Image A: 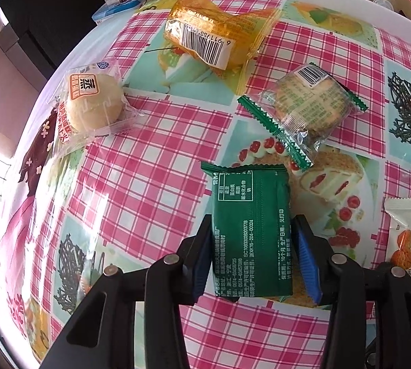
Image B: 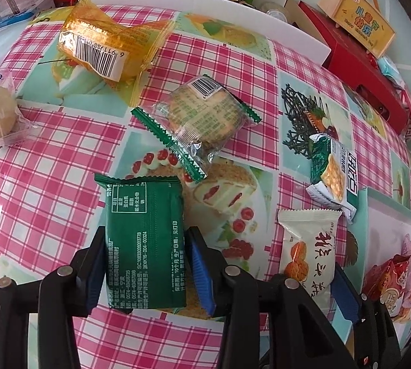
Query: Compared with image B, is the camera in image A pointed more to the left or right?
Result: Left
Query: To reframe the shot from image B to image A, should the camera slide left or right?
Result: Left
